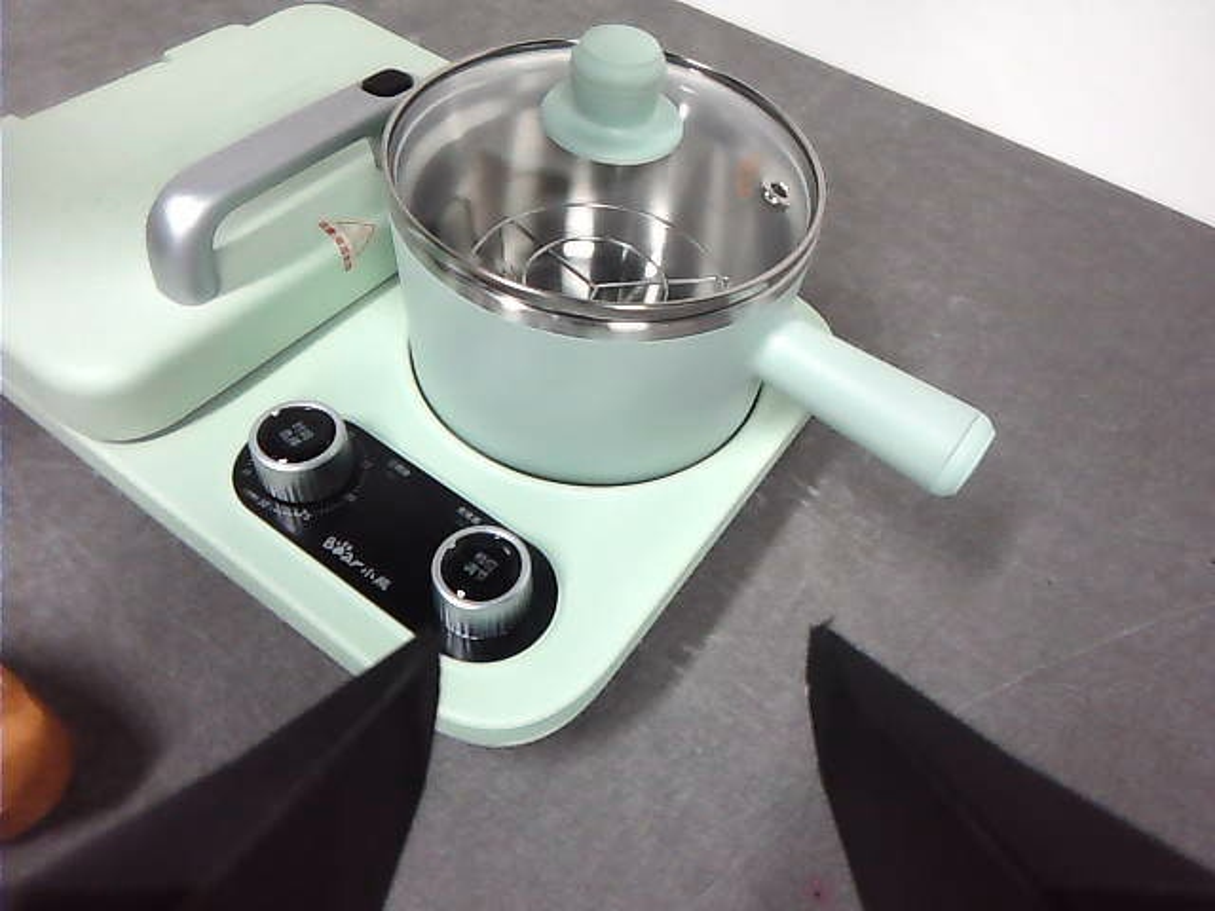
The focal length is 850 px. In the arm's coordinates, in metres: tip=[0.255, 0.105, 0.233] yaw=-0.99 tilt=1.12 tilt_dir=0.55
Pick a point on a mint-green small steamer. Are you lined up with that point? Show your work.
Mint-green small steamer: pixel (570, 380)
Going straight down, the gripper lands: below the picture
Offset right in the picture ≈ -0.013 m
Offset up in the picture ≈ 0.151 m
Picture right, in the arm's axes = (cos(yaw), sin(yaw)) = (cos(-0.99), sin(-0.99)) = (0.549, -0.836)
Picture up, in the arm's axes = (-sin(yaw), cos(yaw)) = (0.836, 0.549)
Move = offset right * picture right + offset up * picture up = -0.013 * (0.549, -0.836) + 0.151 * (0.836, 0.549) = (0.119, 0.094) m
Goal = tip + move = (0.255, 0.105) + (0.119, 0.094) = (0.374, 0.199) m
Distance to move = sqrt(0.119^2 + 0.094^2) = 0.152 m
Lined up (within 0.02 m)? 0.152 >= 0.02, so no
